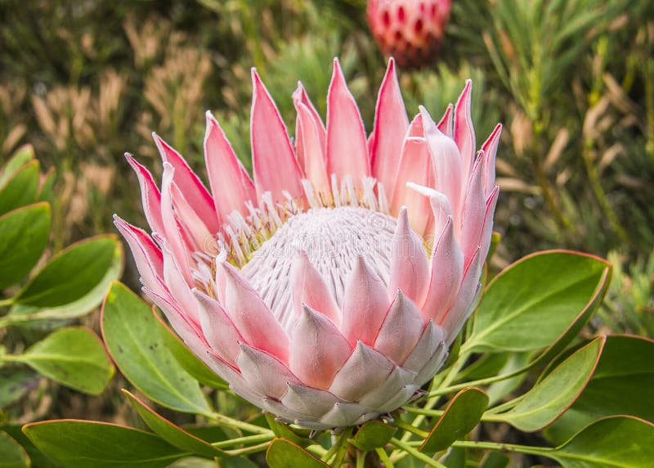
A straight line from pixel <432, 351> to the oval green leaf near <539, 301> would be 0.09 m long.
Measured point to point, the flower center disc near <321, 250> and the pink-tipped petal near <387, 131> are 0.07 m apart.
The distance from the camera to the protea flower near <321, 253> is 0.47 m.
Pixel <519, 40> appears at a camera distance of 0.68 m.
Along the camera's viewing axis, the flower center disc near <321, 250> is 0.47 m out.
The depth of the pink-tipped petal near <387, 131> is 0.50 m.
